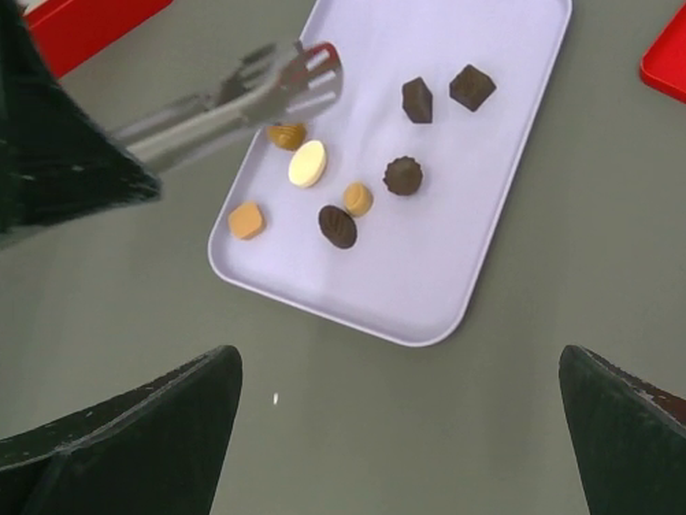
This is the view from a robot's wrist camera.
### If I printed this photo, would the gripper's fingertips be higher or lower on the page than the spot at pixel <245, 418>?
higher

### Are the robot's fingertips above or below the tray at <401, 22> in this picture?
below

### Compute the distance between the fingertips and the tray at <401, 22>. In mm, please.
388

